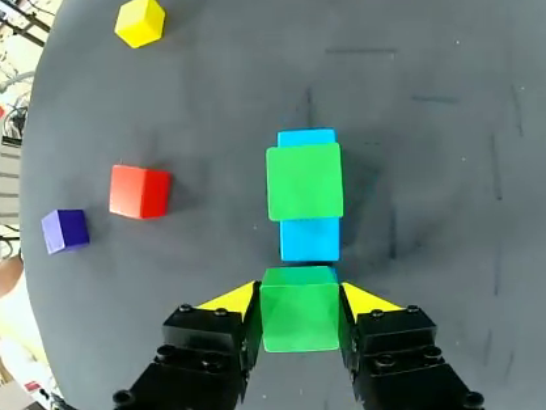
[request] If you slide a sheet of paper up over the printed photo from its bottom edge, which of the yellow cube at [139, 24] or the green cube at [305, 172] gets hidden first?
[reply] The green cube
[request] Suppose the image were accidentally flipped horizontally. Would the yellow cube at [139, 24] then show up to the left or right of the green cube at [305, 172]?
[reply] Right
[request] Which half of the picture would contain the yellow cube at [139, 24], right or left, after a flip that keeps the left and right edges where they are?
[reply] Left
